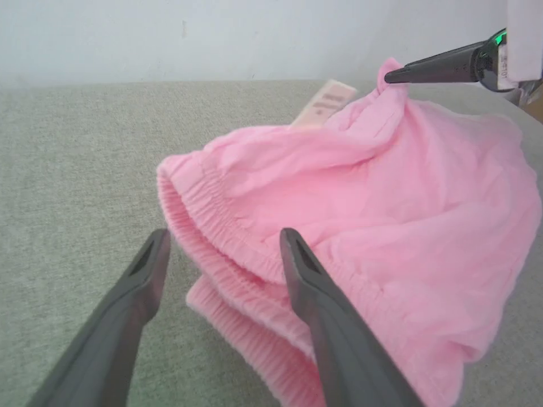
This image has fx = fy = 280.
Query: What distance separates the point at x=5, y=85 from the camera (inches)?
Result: Close to 12.0 in.
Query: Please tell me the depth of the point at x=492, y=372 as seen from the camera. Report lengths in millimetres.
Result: Approximately 153 mm.
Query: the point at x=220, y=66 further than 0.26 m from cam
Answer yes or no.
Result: Yes
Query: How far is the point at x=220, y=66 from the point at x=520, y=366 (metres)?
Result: Roughly 0.453 m.
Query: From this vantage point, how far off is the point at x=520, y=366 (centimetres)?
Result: It's about 16.2 cm away.
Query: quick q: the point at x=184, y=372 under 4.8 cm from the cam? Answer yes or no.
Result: No
